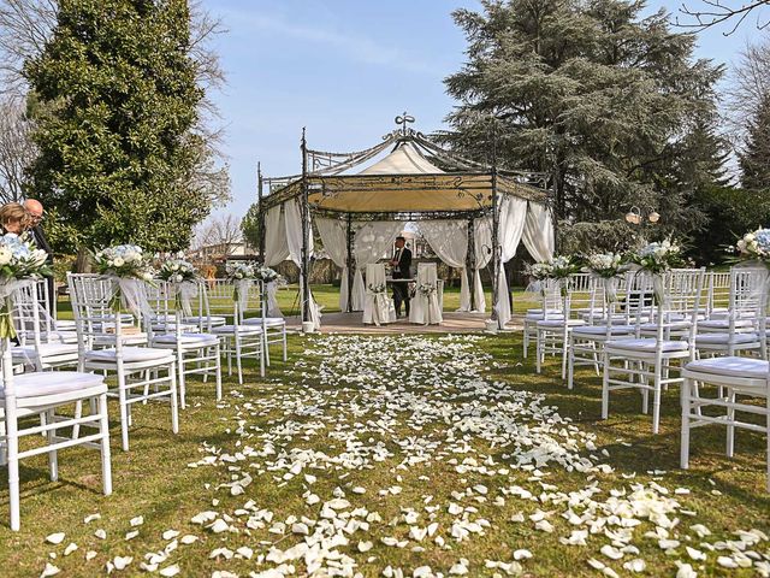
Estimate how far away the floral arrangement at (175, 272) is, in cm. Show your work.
Edge pixels: (158, 272), (197, 272)
Real size ~ 37.8 cm
Apparent size = 197 - 158 = 39 px
Focal length ~ 560 px
Distance from the camera = focal length * real size / apparent size = 560 * 37.8 / 39 = 542.8 cm
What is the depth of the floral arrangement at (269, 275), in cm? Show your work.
Edge pixels: (255, 271), (278, 281)
Real size ~ 31.2 cm
Apparent size = sqrt((278 - 255)**2 + (281 - 271)**2) = 25 px
Distance from the camera = focal length * real size / apparent size = 560 * 31.2 / 25 = 698.9 cm
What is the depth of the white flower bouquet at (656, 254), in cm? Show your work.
Edge pixels: (631, 262), (681, 250)
Real size ~ 38.1 cm
Apparent size = sqrt((681 - 631)**2 + (262 - 250)**2) = 51 px
Distance from the camera = focal length * real size / apparent size = 560 * 38.1 / 51 = 418.4 cm
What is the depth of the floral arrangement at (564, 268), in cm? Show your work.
Edge pixels: (552, 267), (579, 267)
Real size ~ 28.8 cm
Apparent size = 579 - 552 = 27 px
Distance from the camera = focal length * real size / apparent size = 560 * 28.8 / 27 = 597.3 cm
